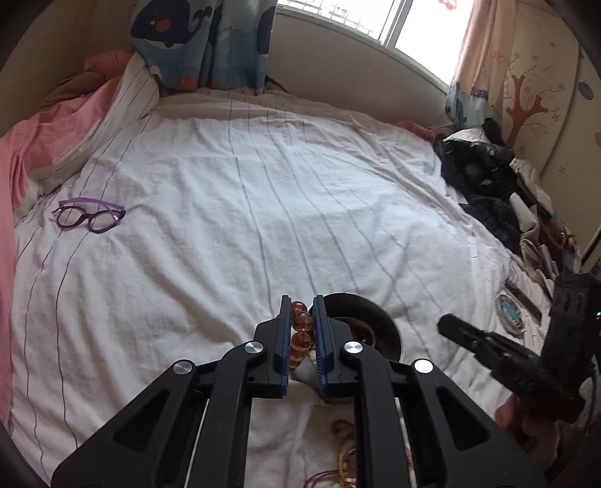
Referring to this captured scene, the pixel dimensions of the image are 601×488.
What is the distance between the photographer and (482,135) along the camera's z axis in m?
0.770

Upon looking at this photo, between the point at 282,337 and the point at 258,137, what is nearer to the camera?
the point at 282,337

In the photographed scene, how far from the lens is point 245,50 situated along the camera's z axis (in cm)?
58.5

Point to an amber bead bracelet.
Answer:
(301, 321)

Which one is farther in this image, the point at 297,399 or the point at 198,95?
the point at 198,95

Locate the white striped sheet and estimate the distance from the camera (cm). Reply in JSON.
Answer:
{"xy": [243, 225], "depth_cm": 28.5}

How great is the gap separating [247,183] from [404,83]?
1087 mm

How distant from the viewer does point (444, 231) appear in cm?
45.5

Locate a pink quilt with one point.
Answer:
(23, 157)

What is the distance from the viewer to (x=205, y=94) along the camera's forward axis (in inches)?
23.04

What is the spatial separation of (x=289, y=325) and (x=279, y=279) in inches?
6.17

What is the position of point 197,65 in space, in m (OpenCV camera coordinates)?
(-0.326, -0.577, 0.526)

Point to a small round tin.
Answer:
(509, 306)

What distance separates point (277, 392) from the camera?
0.214ft

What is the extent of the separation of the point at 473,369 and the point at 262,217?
37.0cm

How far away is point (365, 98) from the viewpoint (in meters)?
0.906

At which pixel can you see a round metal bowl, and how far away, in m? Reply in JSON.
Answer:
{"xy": [370, 308], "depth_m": 0.218}

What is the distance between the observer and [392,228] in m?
0.382

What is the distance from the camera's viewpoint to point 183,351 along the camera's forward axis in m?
0.154

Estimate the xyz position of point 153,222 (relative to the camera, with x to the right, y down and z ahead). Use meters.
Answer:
(-0.175, -0.027, 0.240)

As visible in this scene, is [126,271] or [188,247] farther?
[188,247]

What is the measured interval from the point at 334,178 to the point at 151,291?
0.417 m
